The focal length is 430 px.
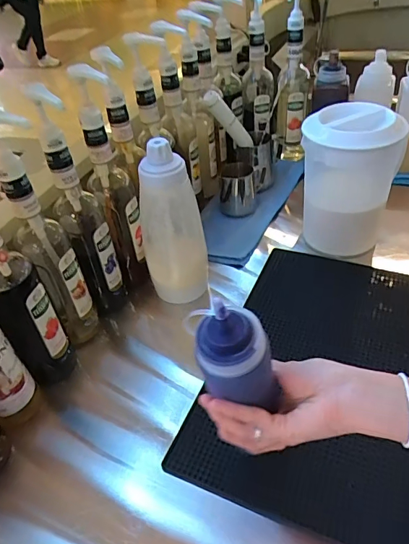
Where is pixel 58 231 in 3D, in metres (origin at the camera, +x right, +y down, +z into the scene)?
(-0.200, -0.055, 0.585)

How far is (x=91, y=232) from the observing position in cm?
65.0

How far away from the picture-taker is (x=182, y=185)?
61.3 centimetres

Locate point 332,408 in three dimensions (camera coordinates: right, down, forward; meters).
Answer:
(0.107, 0.114, 0.357)

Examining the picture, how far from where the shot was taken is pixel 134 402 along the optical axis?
100.4 centimetres

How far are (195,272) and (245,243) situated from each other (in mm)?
154

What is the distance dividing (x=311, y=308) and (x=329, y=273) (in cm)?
7.4

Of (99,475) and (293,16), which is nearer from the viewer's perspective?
(293,16)

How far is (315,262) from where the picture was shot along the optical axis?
2.523ft

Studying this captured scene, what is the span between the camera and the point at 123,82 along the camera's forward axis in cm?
67.7

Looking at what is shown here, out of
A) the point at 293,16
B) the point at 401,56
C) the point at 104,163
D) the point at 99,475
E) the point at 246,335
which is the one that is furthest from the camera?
the point at 401,56

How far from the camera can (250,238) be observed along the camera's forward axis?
0.823 meters

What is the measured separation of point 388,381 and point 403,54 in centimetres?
154.4

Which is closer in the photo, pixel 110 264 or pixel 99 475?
pixel 110 264

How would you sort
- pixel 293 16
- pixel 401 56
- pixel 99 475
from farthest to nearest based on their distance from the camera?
pixel 401 56 > pixel 99 475 > pixel 293 16

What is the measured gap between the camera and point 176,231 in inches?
25.50

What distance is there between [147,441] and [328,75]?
892mm

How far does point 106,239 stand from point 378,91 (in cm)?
66.2

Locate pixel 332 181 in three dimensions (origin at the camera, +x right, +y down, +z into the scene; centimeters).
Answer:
(21.3, -15.0, 70.8)

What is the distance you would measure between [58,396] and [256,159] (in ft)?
2.036

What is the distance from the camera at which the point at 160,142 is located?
0.576 metres

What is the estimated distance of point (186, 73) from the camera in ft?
2.639

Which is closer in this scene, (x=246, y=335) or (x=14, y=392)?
(x=246, y=335)
